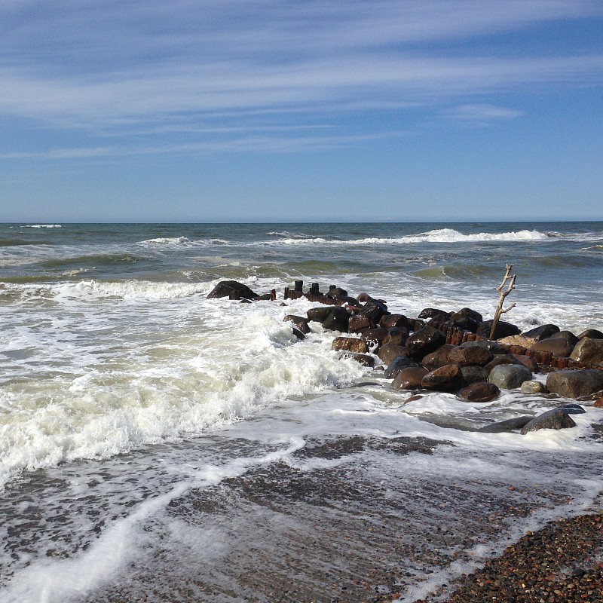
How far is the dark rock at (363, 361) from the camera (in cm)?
889.1
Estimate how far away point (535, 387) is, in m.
7.512
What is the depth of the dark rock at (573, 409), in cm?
650.8
